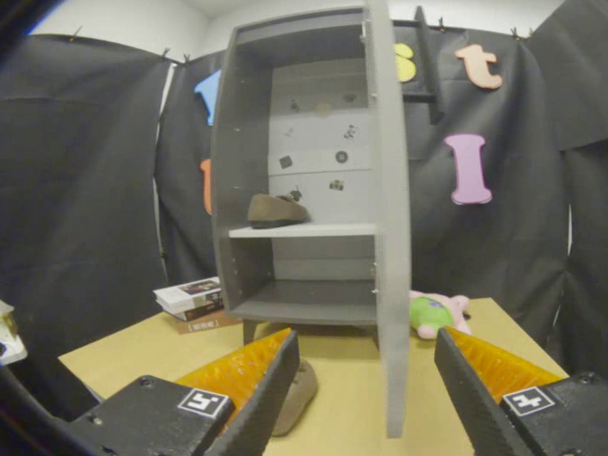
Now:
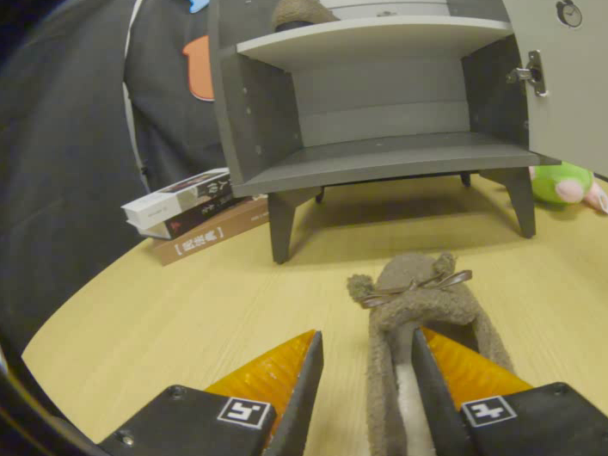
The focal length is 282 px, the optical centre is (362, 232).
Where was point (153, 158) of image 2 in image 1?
[172, 249]
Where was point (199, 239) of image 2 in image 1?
[204, 324]
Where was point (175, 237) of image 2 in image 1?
[189, 320]
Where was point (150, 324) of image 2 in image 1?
[170, 371]
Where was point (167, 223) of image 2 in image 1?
[185, 312]
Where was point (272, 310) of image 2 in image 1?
hidden
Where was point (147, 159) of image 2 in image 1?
[167, 248]
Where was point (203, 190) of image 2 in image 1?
[208, 297]
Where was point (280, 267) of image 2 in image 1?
hidden
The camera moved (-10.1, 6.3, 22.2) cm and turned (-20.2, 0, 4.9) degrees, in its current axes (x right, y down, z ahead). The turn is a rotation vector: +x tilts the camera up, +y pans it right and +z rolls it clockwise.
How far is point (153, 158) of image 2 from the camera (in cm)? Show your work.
Same point in image 1: (172, 249)
Lens distortion: too large to triangulate
Depth by eye ≈ 72.7 cm
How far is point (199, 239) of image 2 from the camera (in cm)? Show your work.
Same point in image 1: (204, 324)
Lens distortion: too large to triangulate
Depth by eye ≈ 39.2 cm
